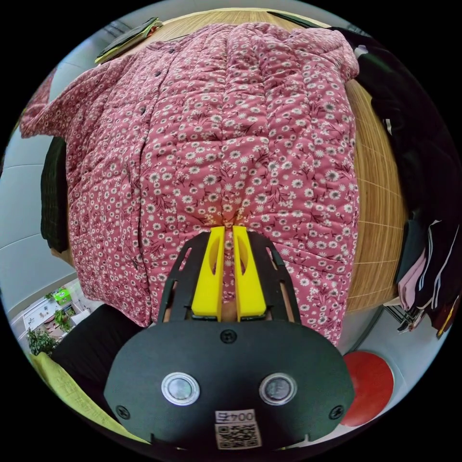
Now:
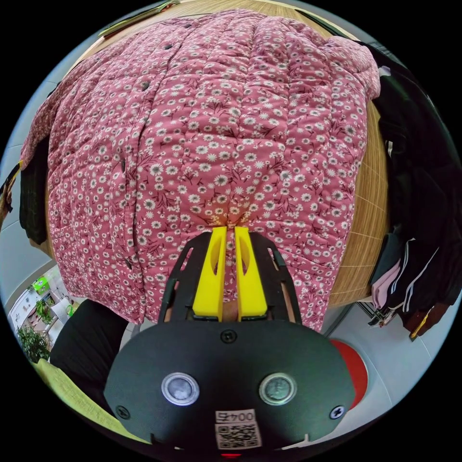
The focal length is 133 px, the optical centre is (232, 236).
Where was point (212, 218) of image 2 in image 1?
[206, 217]
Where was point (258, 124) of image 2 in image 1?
[238, 124]
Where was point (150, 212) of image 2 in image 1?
[152, 215]
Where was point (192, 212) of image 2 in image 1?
[187, 213]
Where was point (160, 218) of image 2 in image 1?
[159, 220]
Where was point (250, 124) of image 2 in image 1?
[230, 126]
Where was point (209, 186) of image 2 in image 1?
[199, 186]
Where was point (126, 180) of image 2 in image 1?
[132, 189]
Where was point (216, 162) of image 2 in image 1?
[204, 164]
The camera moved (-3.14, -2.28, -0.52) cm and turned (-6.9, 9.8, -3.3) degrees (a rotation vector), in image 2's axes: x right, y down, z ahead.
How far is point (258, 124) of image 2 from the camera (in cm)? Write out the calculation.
Same point in image 1: (238, 124)
Lens distortion: too large to triangulate
Depth by eye: about 10.5 cm
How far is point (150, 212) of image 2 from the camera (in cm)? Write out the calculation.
Same point in image 1: (152, 215)
Lens distortion: too large to triangulate
Depth by eye: about 12.7 cm
